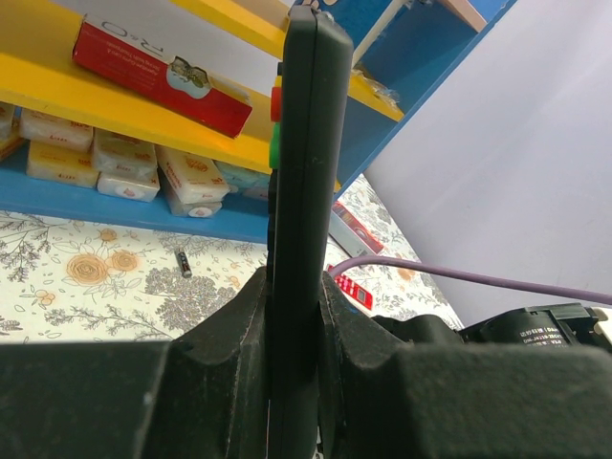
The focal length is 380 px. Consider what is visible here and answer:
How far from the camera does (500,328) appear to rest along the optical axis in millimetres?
251

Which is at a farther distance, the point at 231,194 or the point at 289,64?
the point at 231,194

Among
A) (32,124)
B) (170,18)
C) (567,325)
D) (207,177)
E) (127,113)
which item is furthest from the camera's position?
(170,18)

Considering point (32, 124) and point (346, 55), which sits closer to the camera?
point (346, 55)

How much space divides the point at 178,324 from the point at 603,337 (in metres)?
0.37

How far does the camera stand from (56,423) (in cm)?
3.0

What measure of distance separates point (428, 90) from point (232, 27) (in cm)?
25.7

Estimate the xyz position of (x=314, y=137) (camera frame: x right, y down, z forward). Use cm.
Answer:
(0.3, -1.9, 7.4)

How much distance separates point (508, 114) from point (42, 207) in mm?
882

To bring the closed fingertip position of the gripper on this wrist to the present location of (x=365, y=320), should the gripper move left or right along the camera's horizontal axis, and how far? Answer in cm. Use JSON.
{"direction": "right", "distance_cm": 1.8}

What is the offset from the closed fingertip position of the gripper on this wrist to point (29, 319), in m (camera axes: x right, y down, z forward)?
(-0.238, 0.059, 0.180)

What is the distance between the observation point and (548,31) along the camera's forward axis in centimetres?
77.2

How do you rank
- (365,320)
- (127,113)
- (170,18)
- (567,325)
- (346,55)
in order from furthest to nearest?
1. (170,18)
2. (127,113)
3. (567,325)
4. (365,320)
5. (346,55)

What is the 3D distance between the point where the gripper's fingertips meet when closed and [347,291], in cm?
47.5

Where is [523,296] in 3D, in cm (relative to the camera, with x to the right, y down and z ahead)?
(46.6, 13.2, 76.9)

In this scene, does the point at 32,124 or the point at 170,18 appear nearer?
the point at 32,124

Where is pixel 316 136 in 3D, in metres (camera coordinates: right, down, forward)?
(0.003, -0.019, 0.073)

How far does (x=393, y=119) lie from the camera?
478 millimetres

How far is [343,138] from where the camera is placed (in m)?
0.56

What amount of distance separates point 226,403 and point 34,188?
1.492 ft

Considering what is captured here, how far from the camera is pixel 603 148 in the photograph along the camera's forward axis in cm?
68.8

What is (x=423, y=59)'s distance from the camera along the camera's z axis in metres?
0.47

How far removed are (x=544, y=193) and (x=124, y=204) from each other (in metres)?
0.78

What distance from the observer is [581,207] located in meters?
0.71

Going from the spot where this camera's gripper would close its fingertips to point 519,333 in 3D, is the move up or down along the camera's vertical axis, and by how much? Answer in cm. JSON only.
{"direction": "down", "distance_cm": 4.7}

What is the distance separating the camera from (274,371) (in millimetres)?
104

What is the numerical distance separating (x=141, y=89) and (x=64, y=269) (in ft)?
0.67
